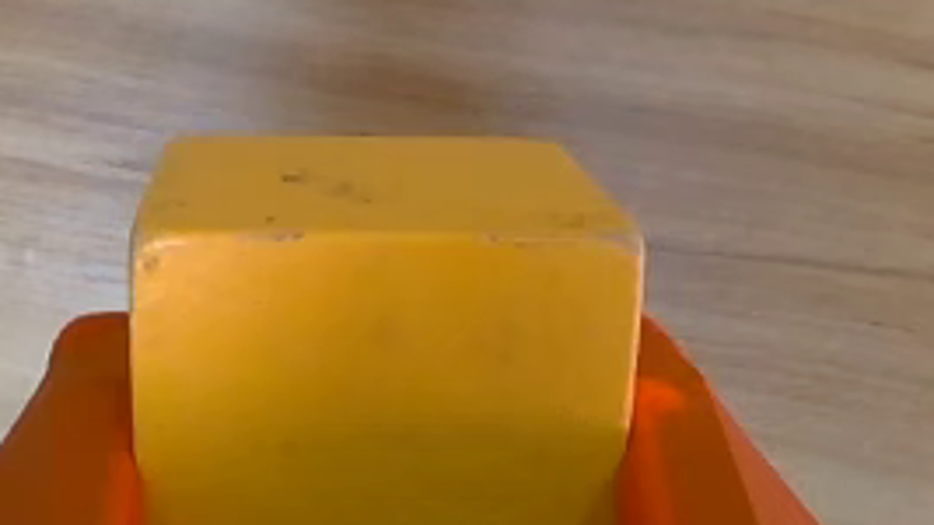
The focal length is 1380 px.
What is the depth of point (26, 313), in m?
0.254
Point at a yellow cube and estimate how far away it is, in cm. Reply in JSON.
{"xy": [386, 327], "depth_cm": 11.5}
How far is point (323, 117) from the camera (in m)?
0.243
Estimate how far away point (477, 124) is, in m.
0.241
